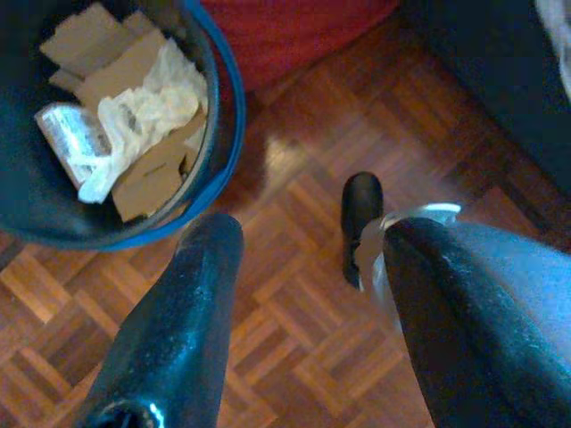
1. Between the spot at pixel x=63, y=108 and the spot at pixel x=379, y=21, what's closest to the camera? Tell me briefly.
The spot at pixel x=63, y=108 is closer.
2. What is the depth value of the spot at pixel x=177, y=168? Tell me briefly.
436mm.
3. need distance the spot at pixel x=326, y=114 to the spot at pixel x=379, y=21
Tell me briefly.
Roughly 173mm.
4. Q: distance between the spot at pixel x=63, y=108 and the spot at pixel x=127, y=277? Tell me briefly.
Looks like 315mm.
